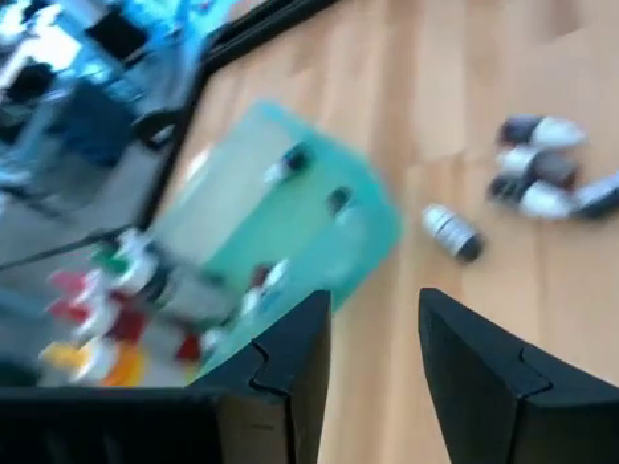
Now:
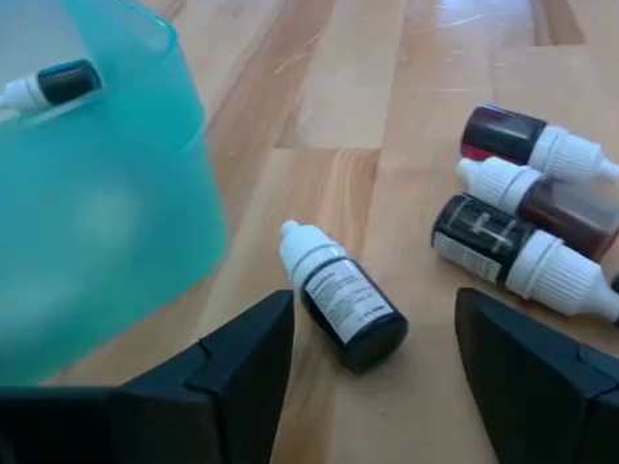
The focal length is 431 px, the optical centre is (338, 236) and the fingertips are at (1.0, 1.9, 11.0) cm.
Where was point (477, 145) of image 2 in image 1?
[509, 140]
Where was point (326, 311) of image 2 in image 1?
[445, 246]
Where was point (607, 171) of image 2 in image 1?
[570, 141]
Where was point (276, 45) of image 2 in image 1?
[390, 95]
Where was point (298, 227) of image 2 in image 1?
[431, 209]
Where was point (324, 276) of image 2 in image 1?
[444, 230]
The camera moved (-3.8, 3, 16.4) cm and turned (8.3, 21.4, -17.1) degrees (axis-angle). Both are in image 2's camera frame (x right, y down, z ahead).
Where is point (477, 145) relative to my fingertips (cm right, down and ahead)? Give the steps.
Same point in image 1: (509, 140)
Lens distortion: small
Corrected for the turn = (509, 140) rotated by (-8.3, -21.4, 17.1) degrees = (350, 235)
Disparity in x = 350 − 477 = -127 px
Pixels from centre = 350 − 338 = 12 px
Depth = (focal length × move right − pixels from centre × move ahead) / disparity = (431 × (-3.8) − 12 × 16.4) / (-127) = (-1637.8 − 196.8) / (-127) = -1834.6 / (-127) = 14.4 cm
Right of the camera = (x − centre x) × depth / focal length = (477 − 338) × 14.4 / 431 = 4.6 cm
Down from the camera = (y − centre y) × depth / focal length = (145 − 236) × 14.4 / 431 = -3.0 cm
Offset = (right, down, depth) − fingertips = (4.6, -3.0, 14.4) − (1.0, 1.9, 11.0) = (3.6, -4.9, 3.4) cm
Would the fingertips close on that exact spot? no
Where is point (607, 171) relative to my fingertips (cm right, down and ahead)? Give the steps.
Same point in image 1: (570, 141)
Lens distortion: small
Corrected for the turn = (570, 141) rotated by (-8.3, -21.4, 17.1) degrees = (397, 253)
Disparity in x = 397 − 607 = -210 px
Pixels from centre = 397 − 338 = 59 px
Depth = (focal length × move right − pixels from centre × move ahead) / disparity = (431 × (-3.8) − 59 × 16.4) / (-210) = (-1637.8 − 967.6) / (-210) = -2605.4 / (-210) = 12.4 cm
Right of the camera = (x − centre x) × depth / focal length = (607 − 338) × 12.4 / 431 = 7.7 cm
Down from the camera = (y − centre y) × depth / focal length = (171 − 236) × 12.4 / 431 = -1.9 cm
Offset = (right, down, depth) − fingertips = (7.7, -1.9, 12.4) − (1.0, 1.9, 11.0) = (6.7, -3.8, 1.4) cm
Would the fingertips close on that exact spot? no
